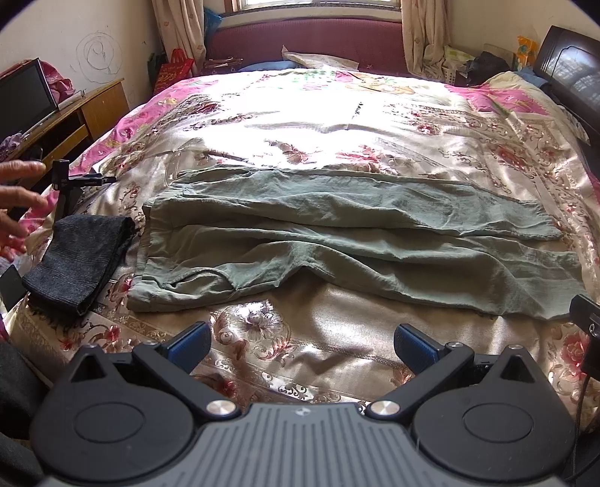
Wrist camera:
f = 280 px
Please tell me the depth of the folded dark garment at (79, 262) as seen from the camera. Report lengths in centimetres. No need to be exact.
The range from the camera to the folded dark garment at (79, 262) is 38 centimetres.
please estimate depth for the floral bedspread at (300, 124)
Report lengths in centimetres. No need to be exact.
The depth of the floral bedspread at (300, 124) is 67 centimetres.
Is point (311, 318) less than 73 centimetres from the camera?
Yes.
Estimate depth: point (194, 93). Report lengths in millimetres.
The range from the camera to point (194, 93) is 1027 millimetres.
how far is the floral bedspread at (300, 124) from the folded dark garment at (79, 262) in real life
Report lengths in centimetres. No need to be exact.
The distance separating the folded dark garment at (79, 262) and the floral bedspread at (300, 124) is roughly 60 centimetres.
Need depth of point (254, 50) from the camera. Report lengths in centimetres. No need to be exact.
The estimated depth of point (254, 50) from the camera is 177 centimetres.
